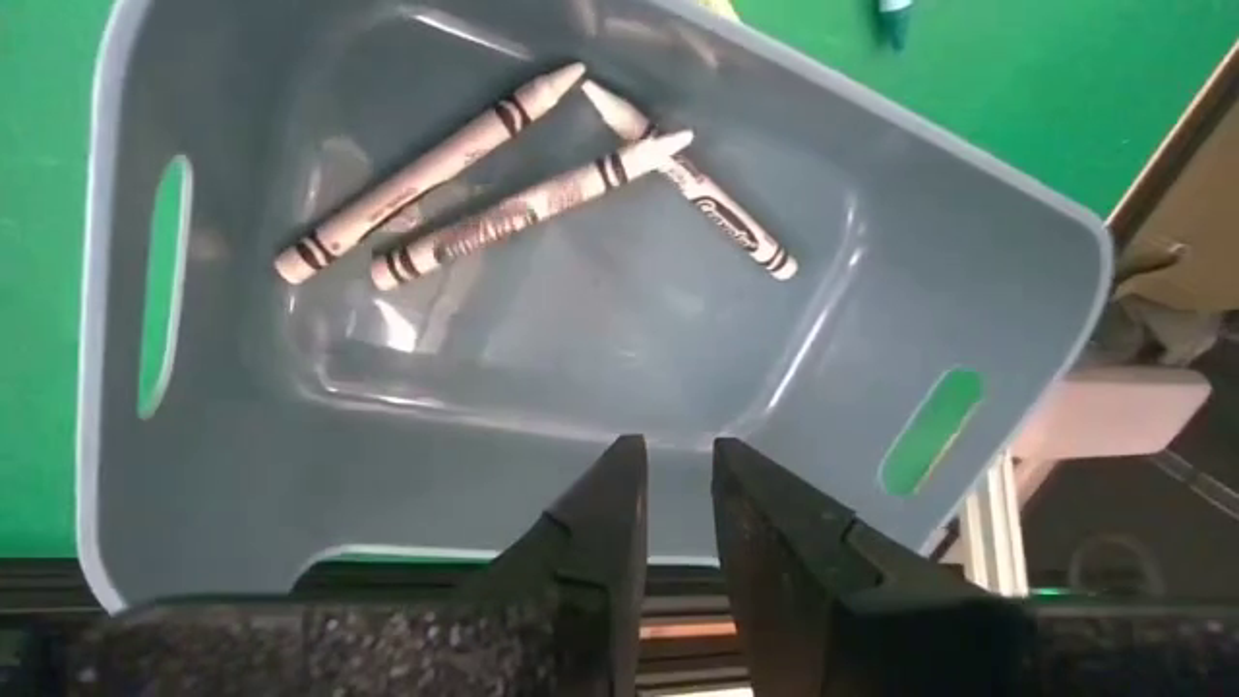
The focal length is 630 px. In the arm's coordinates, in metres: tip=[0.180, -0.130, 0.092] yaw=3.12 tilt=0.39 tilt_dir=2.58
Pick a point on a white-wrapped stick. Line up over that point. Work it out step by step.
White-wrapped stick: pixel (622, 115)
Spot straight below the gripper: (553, 262)
Error right in the picture ≈ 0.020 m
Error up in the picture ≈ 0.041 m
Picture right, in the arm's axes = (cos(yaw), sin(yaw)) = (cos(3.12), sin(3.12)) = (-1.000, 0.022)
Picture up, in the arm's axes = (-sin(yaw), cos(yaw)) = (-0.022, -1.000)
Move = error right · picture right + error up · picture up = 0.020 · (-1.000, 0.022) + 0.041 · (-0.022, -1.000) = (-0.021, -0.041) m
New position = tip + move = (0.180, -0.130) + (-0.021, -0.041) = (0.159, -0.171) m
Length of the move = √((-0.021)² + (-0.041)²) = 0.046 m
Lined up before moving (within 0.02 m)? 0.046 ≥ 0.02, so no
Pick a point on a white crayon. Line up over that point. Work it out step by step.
White crayon: pixel (517, 109)
Spot straight below the gripper: (553, 262)
Error right in the picture ≈ -0.008 m
Error up in the picture ≈ 0.045 m
Picture right, in the arm's axes = (cos(yaw), sin(yaw)) = (cos(3.12), sin(3.12)) = (-1.000, 0.022)
Picture up, in the arm's axes = (-sin(yaw), cos(yaw)) = (-0.022, -1.000)
Move = error right · picture right + error up · picture up = -0.008 · (-1.000, 0.022) + 0.045 · (-0.022, -1.000) = (0.007, -0.045) m
New position = tip + move = (0.180, -0.130) + (0.007, -0.045) = (0.187, -0.175) m
Length of the move = √(0.007² + (-0.045)²) = 0.046 m
Lined up before moving (within 0.02 m)? 0.046 ≥ 0.02, so no
